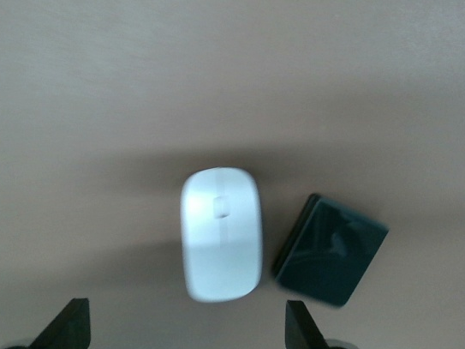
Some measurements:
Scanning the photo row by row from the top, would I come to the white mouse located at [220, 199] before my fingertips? yes
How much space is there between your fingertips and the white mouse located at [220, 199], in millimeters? 107
